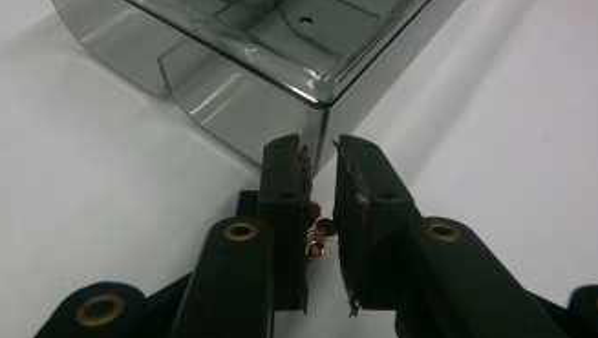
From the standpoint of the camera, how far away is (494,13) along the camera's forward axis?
189 millimetres

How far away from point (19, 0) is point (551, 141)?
236 mm

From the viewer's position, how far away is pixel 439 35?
17.6 centimetres

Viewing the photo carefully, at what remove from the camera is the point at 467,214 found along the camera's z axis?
0.426 feet

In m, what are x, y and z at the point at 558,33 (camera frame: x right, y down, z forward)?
(0.118, -0.062, 0.183)

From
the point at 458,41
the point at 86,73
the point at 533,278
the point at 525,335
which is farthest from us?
the point at 458,41

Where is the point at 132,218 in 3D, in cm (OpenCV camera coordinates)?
(-5.2, 1.5, 12.1)

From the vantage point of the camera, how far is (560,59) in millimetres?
173

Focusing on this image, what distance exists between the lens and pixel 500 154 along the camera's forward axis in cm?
14.4

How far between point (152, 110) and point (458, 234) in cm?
11.5

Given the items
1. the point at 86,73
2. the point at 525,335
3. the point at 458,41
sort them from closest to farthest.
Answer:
the point at 525,335 < the point at 86,73 < the point at 458,41

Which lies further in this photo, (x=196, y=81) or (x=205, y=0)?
(x=205, y=0)

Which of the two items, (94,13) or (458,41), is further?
(458,41)

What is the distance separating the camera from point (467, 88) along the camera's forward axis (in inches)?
6.31

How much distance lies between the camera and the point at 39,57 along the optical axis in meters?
0.157

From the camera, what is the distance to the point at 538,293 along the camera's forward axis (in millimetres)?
118

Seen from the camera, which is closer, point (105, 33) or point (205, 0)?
point (105, 33)

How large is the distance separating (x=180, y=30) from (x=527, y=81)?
0.140 metres

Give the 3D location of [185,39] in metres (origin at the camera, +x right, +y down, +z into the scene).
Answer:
(-0.030, -0.035, 0.103)

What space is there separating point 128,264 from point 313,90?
0.074 m

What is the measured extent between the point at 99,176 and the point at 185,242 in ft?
0.128

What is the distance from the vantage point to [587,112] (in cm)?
15.7

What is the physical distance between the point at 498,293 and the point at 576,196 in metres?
0.100
